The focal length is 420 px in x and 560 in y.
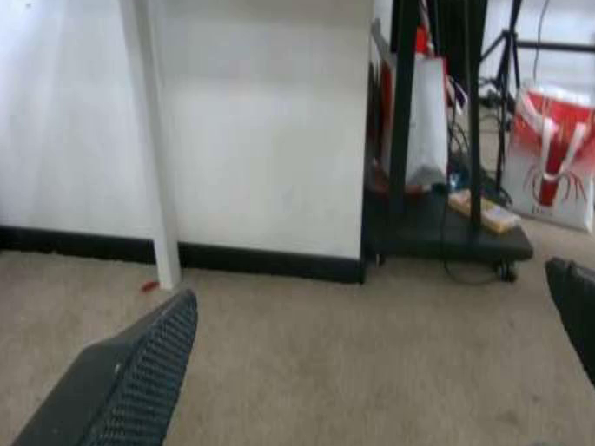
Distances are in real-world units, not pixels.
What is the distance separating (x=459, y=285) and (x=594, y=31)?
2.38 meters

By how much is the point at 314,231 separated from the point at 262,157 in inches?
6.65

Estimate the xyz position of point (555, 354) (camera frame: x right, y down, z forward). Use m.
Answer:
(0.509, 0.195, 0.781)

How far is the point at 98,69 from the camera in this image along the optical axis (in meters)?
0.94

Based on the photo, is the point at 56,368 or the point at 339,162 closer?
the point at 56,368

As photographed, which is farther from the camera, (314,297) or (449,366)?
(314,297)

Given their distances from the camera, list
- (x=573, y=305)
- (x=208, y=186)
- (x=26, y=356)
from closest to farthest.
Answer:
(x=573, y=305), (x=26, y=356), (x=208, y=186)

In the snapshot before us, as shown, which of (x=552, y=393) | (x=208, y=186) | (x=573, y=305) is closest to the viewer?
(x=573, y=305)

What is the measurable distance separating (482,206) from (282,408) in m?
0.70

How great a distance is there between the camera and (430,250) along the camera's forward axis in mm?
993

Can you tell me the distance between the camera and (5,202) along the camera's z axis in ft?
3.51

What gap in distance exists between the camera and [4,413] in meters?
0.69

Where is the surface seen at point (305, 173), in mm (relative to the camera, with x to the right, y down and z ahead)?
(20, -79, 933)

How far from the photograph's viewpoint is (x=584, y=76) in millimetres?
2574

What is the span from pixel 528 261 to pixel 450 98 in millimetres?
418

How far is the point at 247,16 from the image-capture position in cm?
85.7

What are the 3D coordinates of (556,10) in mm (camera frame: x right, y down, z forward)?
(1615, -995, 2545)

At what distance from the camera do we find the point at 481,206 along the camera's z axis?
1.08 metres

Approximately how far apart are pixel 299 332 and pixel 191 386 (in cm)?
22.1

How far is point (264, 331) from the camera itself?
85.0 cm

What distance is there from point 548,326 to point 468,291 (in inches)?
6.93

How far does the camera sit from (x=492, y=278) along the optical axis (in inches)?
39.46

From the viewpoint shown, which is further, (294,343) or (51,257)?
(51,257)
